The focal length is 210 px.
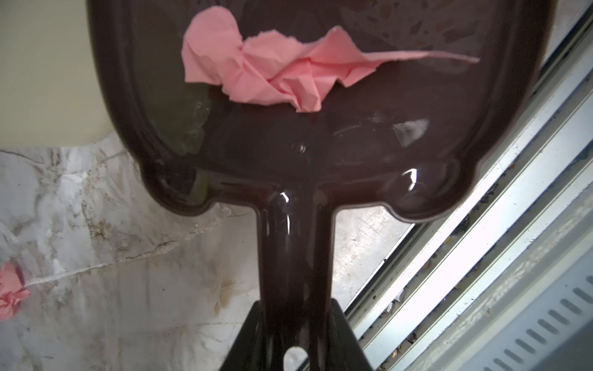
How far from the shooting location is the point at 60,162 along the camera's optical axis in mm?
215

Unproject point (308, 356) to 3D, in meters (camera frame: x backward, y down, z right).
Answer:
(-0.065, 0.046, 0.005)

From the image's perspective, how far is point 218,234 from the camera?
7.82 inches

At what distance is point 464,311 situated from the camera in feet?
0.572

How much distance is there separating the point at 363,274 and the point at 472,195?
10.2cm

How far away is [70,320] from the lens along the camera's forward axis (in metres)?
0.253

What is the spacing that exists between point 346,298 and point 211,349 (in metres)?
0.156

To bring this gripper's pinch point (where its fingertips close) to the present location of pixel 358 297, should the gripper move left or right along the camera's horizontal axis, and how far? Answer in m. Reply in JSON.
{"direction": "right", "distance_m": 0.060}

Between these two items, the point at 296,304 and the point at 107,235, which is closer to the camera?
the point at 296,304

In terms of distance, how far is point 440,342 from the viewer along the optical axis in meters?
0.179

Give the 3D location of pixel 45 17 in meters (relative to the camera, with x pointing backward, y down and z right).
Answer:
(-0.124, -0.099, -0.146)

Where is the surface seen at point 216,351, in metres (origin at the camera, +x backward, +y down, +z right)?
(-0.224, 0.156, -0.082)

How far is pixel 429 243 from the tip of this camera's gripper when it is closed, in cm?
13.7

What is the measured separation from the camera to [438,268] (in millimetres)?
172

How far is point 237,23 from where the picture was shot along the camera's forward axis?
0.258 feet

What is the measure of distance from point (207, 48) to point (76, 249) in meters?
0.283

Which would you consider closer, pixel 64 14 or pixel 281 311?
pixel 281 311

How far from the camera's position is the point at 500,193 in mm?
156

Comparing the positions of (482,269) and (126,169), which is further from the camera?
(126,169)

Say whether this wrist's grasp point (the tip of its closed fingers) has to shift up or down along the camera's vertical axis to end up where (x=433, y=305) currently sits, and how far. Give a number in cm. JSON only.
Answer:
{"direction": "down", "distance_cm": 3.6}

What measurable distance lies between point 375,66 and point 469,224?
0.155m

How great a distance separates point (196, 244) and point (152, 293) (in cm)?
8.0

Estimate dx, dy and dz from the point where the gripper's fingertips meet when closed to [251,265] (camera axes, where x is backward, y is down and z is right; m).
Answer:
(-0.104, 0.010, -0.038)

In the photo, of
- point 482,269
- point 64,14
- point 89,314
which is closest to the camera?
point 64,14

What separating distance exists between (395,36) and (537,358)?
25.6 centimetres

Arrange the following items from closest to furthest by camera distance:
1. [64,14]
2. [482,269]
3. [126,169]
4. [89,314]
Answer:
[64,14]
[482,269]
[126,169]
[89,314]

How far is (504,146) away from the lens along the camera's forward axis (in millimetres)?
151
